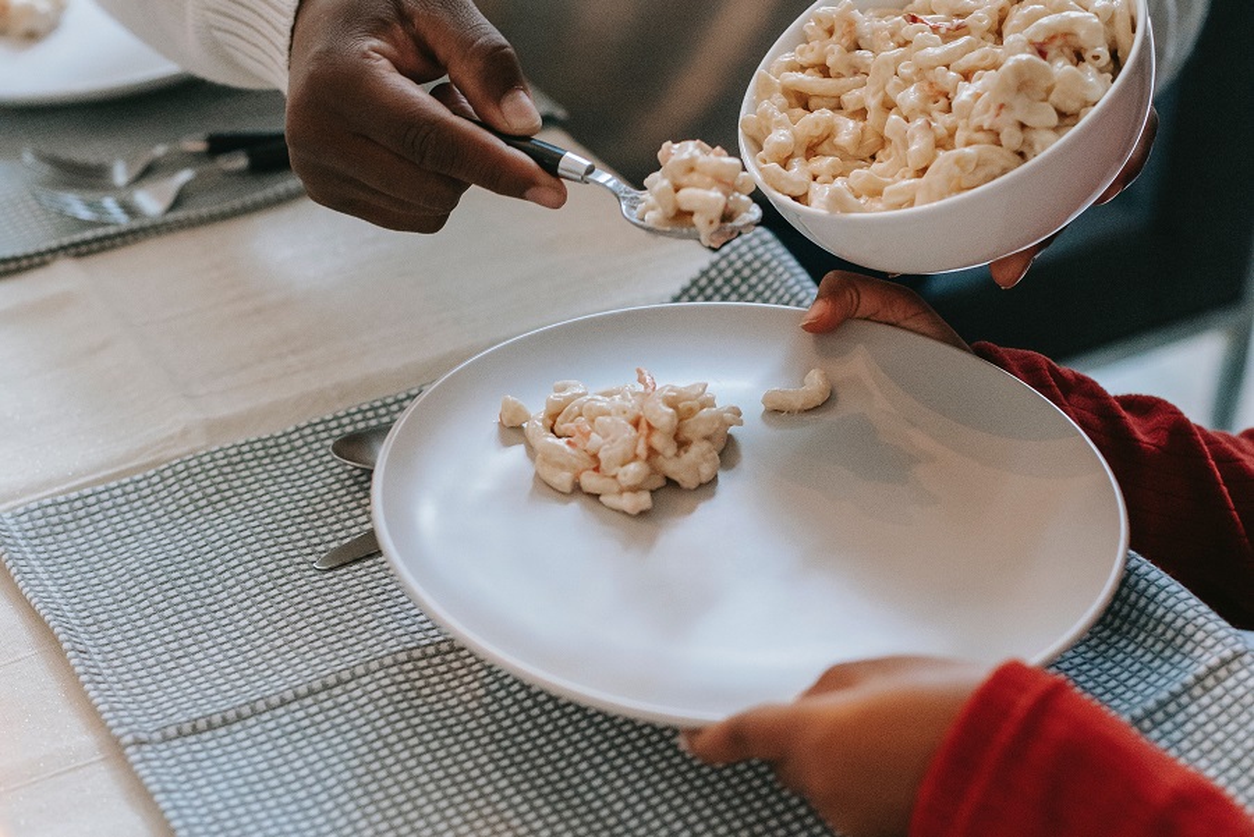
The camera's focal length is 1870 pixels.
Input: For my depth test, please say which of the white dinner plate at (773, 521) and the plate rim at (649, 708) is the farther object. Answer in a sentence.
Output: Comparing the plate rim at (649, 708) and the white dinner plate at (773, 521), the more distant object is the white dinner plate.
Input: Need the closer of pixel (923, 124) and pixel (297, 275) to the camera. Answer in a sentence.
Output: Comparing pixel (923, 124) and pixel (297, 275), the smaller distance from the camera belongs to pixel (923, 124).
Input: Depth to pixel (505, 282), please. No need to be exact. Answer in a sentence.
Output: The camera is separated from pixel (505, 282) by 97 cm.
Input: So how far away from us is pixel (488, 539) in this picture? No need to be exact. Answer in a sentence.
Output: The range from the camera to pixel (488, 539) is 71 cm.
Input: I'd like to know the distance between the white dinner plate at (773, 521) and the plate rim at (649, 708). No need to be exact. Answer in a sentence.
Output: distance from the white dinner plate at (773, 521) to the plate rim at (649, 708) is roughly 12 cm
